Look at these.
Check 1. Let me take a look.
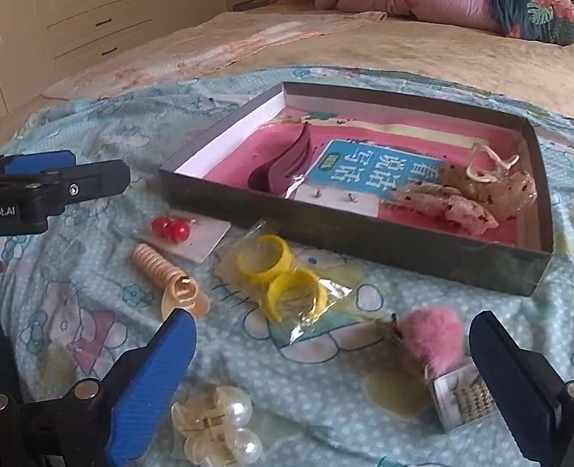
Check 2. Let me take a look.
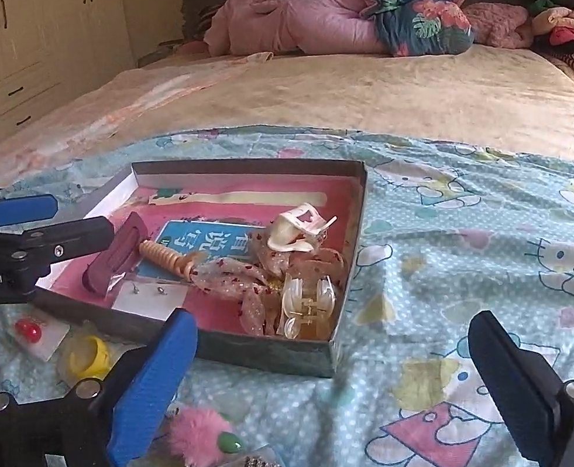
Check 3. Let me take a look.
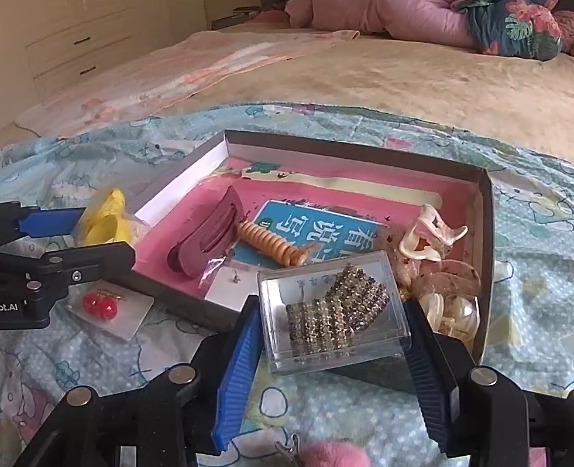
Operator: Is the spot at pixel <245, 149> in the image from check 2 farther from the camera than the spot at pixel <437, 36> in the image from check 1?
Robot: no
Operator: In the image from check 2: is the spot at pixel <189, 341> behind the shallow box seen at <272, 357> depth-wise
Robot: no
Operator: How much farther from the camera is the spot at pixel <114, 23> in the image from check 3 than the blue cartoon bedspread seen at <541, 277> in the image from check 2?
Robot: 1.732 metres
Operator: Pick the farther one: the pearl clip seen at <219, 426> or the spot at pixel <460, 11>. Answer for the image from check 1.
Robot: the spot at pixel <460, 11>
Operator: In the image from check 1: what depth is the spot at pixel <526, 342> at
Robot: approximately 0.165 metres
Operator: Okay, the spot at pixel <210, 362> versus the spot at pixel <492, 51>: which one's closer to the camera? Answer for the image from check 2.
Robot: the spot at pixel <210, 362>
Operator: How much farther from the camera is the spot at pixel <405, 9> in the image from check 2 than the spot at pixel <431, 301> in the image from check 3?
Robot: 0.794 metres
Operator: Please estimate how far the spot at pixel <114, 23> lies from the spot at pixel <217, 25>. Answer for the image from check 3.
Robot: approximately 0.750 metres
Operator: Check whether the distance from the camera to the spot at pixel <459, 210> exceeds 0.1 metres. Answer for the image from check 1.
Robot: yes
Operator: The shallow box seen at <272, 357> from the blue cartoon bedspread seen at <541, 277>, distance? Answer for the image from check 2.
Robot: approximately 0.205 metres
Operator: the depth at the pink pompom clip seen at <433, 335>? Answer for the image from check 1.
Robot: approximately 0.154 metres
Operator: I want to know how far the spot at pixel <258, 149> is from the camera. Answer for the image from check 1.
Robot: approximately 0.375 metres
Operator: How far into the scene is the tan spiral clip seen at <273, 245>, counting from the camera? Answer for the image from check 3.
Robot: approximately 0.285 metres
